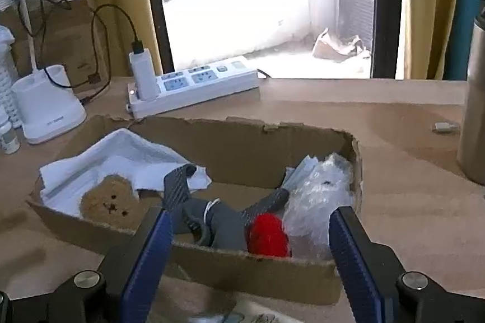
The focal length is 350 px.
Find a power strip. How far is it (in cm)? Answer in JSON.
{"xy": [225, 78], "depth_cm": 48.8}
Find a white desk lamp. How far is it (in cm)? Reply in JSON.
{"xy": [51, 111], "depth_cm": 46.2}
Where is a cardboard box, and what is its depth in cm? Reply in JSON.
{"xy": [247, 156], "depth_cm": 31.0}
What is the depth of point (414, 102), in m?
0.429
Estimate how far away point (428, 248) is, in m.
0.240
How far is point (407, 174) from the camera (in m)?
0.316
